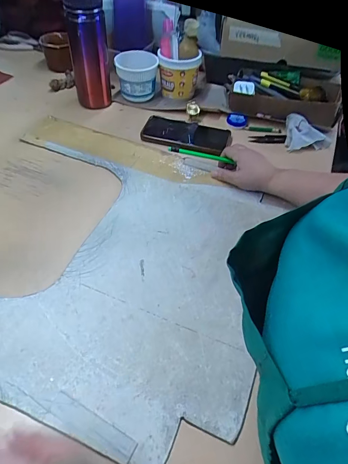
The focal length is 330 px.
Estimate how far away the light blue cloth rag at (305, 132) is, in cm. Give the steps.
Edges: (284, 142), (331, 142)
Physical size ~ 9.3 cm
Size in the image = 331 - 284 = 47 px
Depth = focal length * physical size / size in the image = 330 * 9.3 / 47 = 65.3 cm
